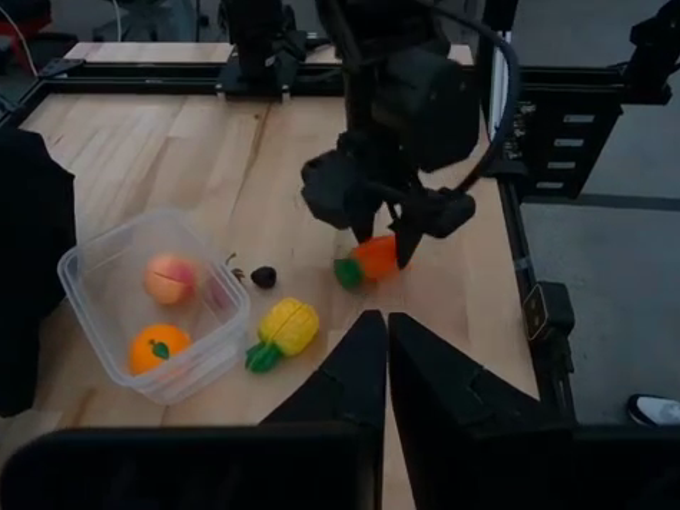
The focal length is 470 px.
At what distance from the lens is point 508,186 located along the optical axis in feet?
1.99

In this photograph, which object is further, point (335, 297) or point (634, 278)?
point (634, 278)

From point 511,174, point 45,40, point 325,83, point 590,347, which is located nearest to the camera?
point 511,174

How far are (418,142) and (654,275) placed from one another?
63.37 inches

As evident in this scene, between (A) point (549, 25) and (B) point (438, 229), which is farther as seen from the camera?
(A) point (549, 25)

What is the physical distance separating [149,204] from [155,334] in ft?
0.80

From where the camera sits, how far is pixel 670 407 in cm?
117.2

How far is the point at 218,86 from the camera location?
0.76m

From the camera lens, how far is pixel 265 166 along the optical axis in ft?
2.12

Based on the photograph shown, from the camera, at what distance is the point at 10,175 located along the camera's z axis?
0.41 m

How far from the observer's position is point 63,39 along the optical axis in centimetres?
279.2

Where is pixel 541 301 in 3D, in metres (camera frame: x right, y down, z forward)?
(0.185, 0.043, 0.422)

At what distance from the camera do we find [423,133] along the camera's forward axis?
0.33 m

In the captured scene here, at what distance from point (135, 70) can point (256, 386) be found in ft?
2.15

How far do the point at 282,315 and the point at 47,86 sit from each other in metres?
0.67

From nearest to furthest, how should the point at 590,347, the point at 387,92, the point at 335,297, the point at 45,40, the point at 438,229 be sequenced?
1. the point at 387,92
2. the point at 438,229
3. the point at 335,297
4. the point at 590,347
5. the point at 45,40

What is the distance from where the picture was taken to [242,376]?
0.44m

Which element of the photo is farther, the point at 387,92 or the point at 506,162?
the point at 506,162

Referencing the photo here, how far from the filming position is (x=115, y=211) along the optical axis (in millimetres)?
595

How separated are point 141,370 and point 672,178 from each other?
7.247 feet

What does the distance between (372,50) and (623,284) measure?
5.051 ft

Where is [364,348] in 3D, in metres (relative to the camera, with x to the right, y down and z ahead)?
(0.004, 0.017, 0.084)

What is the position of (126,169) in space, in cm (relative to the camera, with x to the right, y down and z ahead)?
(-30.0, -12.0, 65.3)
